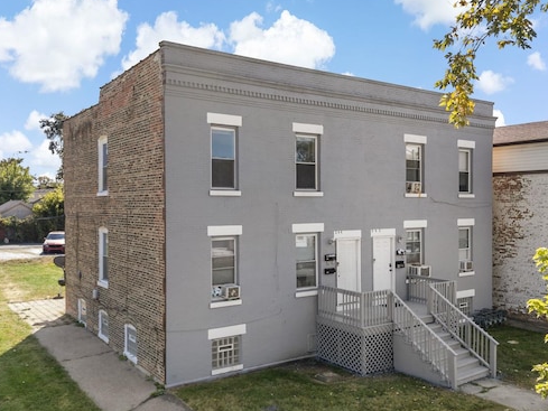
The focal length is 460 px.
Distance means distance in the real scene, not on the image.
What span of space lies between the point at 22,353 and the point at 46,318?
14.5 feet

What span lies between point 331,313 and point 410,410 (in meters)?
3.52

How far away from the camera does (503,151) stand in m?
18.3

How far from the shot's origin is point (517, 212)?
17908mm

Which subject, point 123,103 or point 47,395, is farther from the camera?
point 123,103

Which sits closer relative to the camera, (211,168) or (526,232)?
(211,168)

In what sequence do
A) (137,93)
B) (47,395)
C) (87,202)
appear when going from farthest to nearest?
1. (87,202)
2. (137,93)
3. (47,395)

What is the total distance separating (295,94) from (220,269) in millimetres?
5179

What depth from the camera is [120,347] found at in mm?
12842

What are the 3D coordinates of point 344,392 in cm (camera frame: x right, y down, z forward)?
(160, 427, 1054)

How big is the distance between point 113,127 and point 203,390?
7.80 metres

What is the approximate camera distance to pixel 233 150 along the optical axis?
11.8 m

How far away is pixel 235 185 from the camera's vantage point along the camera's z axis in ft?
38.6

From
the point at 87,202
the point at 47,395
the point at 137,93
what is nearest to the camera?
the point at 47,395

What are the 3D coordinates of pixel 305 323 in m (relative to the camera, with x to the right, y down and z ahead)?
(0.86, 3.28, 12.84)

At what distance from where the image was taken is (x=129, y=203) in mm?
12365

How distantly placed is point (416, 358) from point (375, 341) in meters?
1.05

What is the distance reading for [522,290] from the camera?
57.7 ft

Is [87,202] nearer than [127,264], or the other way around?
[127,264]

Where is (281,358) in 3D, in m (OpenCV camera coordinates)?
(0.20, 4.14, 12.36)

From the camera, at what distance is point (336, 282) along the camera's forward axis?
44.2 ft

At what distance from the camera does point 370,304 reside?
39.3 ft

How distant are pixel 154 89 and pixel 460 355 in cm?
1026
